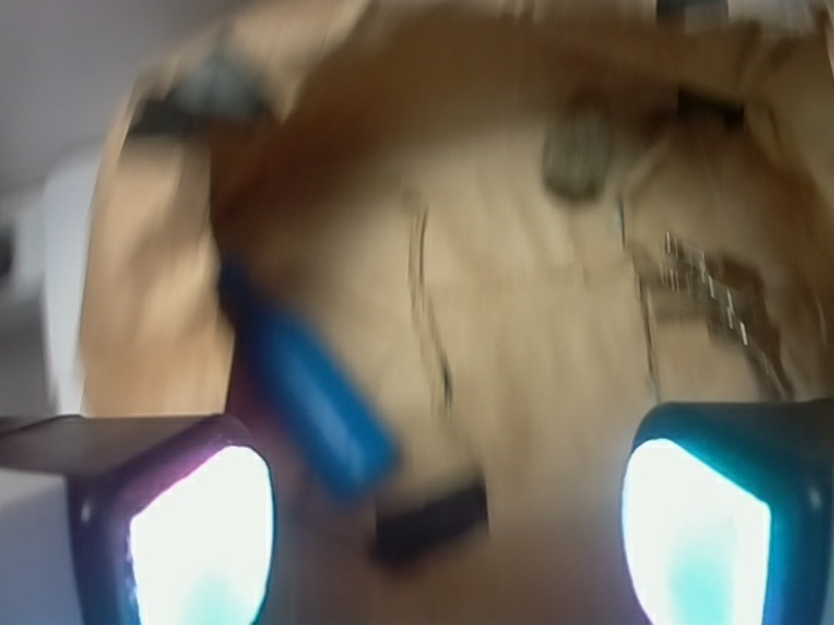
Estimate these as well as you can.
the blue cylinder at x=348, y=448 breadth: 3.0 cm
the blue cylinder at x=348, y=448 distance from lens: 18.5 cm
